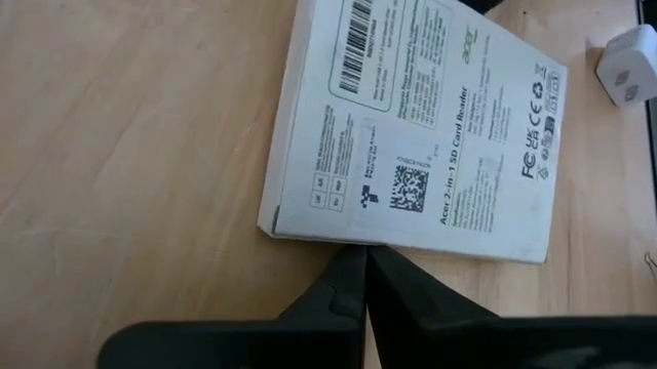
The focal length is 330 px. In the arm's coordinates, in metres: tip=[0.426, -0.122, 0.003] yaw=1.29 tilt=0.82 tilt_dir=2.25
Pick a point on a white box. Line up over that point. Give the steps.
White box: at (414, 155)
Spot straight below the gripper: (361, 245)
Gap right in the image ~ 0.000 m
Gap up in the image ~ 0.024 m
Image right, in the arm's axes = (cos(yaw), sin(yaw)) = (cos(1.29), sin(1.29)) = (0.277, 0.961)
Image up, in the arm's axes = (-sin(yaw), cos(yaw)) = (-0.961, 0.277)
Move = gap right * image right + gap up * image up = 0.000 * (0.277, 0.961) + 0.024 * (-0.961, 0.277) = (-0.023, 0.007) m
Target = tip + move = (0.426, -0.122) + (-0.023, 0.007) = (0.403, -0.115) m
Distance to move = sqrt((-0.023)**2 + 0.007**2) = 0.024 m
Lined up to begin with (within 0.02 m)? 0.024 >= 0.02, so no
